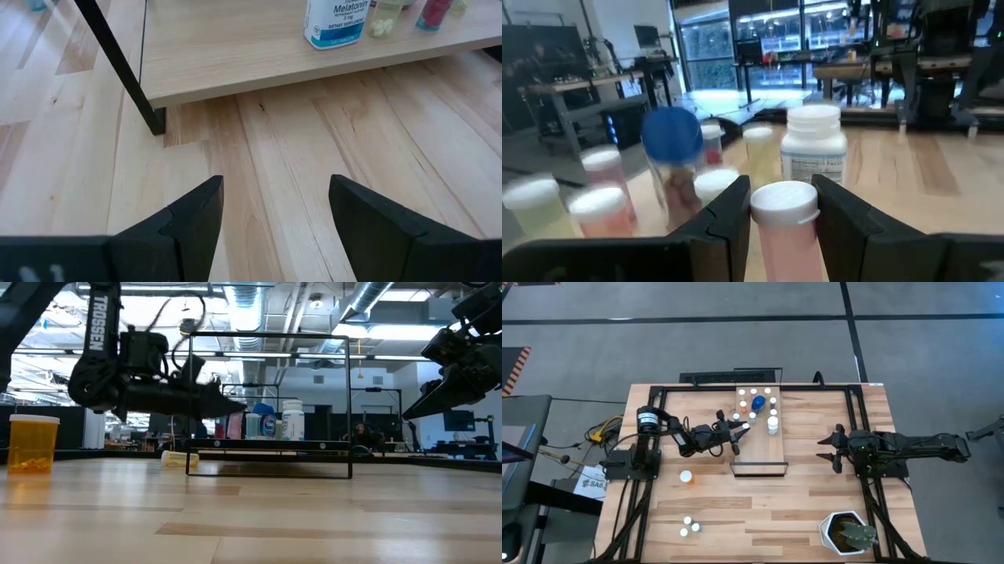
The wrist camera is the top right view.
**What's the depth to the blue bottle near <671, 137>?
a: 0.07 metres
b: 0.03 metres
c: 0.35 metres
d: 0.16 metres**
d

**At what distance from the camera does the point at <831, 195> appear?
a: 0.02 metres
b: 0.01 metres
c: 0.04 metres
d: 0.08 metres**
d

**Estimate the camera's range to the white cap near <785, 205>.
a: 0.09 metres
b: 0.41 metres
c: 0.20 metres
d: 0.86 metres**
a

**I want to know how far the white labelled bottle near <814, 145> is from the camera.
a: 0.18 metres
b: 0.09 metres
c: 0.38 metres**
a

